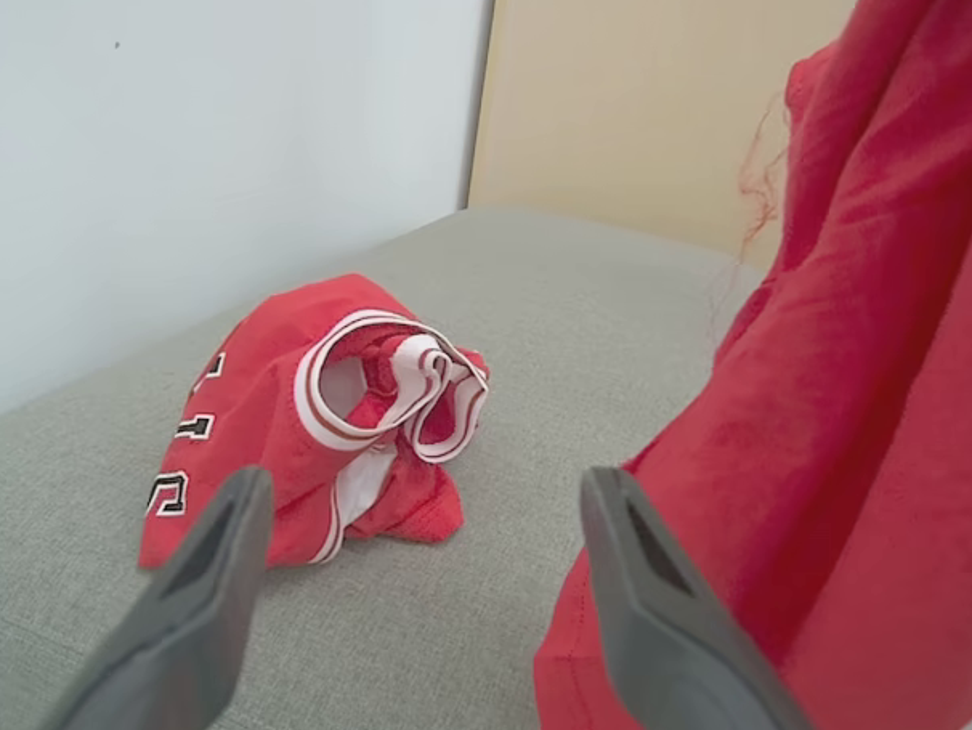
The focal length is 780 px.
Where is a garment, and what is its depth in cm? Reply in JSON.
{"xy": [336, 393], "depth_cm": 37.8}
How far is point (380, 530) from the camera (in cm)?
41.0
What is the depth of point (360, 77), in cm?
102.0
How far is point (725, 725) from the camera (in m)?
0.077
